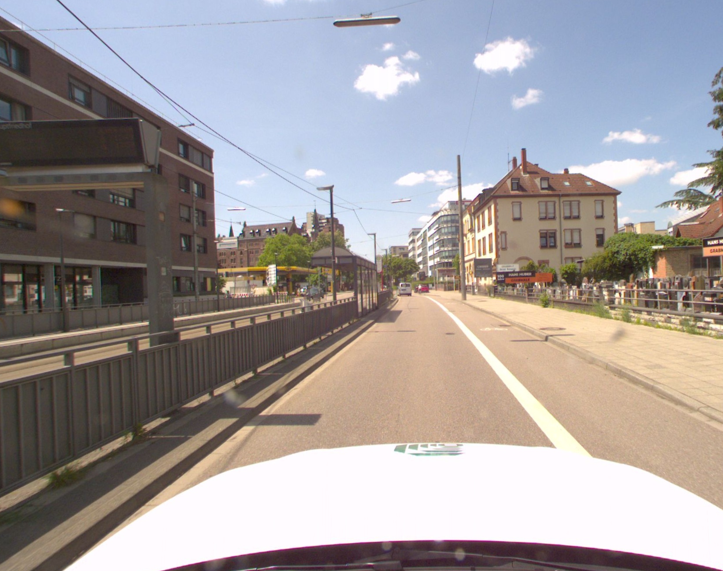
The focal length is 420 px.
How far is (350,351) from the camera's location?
9.79 m

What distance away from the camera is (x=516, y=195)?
46.9m

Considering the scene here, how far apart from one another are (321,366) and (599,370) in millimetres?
4935

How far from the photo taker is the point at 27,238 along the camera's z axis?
2857cm

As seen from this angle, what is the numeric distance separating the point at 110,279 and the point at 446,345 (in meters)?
36.4

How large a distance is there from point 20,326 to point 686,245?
3714cm

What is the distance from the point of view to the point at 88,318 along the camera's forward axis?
63.9 feet

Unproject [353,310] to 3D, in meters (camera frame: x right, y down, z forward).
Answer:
(-0.18, 0.93, 16.41)

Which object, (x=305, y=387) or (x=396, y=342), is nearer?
(x=305, y=387)

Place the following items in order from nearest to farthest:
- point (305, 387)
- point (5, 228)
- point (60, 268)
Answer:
1. point (305, 387)
2. point (5, 228)
3. point (60, 268)

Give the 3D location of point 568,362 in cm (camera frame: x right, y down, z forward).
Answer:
(395, 144, 755)

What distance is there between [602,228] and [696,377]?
4821 centimetres

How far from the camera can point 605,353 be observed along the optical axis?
7643mm

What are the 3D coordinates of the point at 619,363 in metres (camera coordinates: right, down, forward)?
(4.41, 1.31, 6.67)

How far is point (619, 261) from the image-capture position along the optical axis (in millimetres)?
32014

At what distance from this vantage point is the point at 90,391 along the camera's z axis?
392 centimetres

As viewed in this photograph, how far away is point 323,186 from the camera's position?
1407 centimetres

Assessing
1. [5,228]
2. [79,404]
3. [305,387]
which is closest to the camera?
[79,404]

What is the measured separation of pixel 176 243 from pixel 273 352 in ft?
128

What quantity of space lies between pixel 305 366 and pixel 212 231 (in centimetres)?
4546

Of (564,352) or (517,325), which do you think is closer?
(564,352)

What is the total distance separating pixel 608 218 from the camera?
46216 millimetres

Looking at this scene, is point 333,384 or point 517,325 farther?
point 517,325
